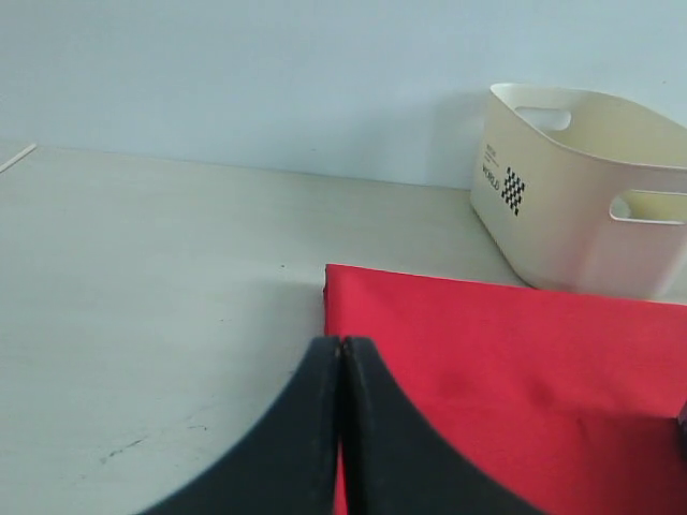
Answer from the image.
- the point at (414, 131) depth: 670 mm
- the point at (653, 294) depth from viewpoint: 507 mm
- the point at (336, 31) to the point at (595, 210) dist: 342 mm
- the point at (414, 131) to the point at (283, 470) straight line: 632 mm
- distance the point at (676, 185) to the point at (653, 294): 131 mm
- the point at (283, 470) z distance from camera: 67 mm
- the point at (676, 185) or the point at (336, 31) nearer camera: the point at (676, 185)
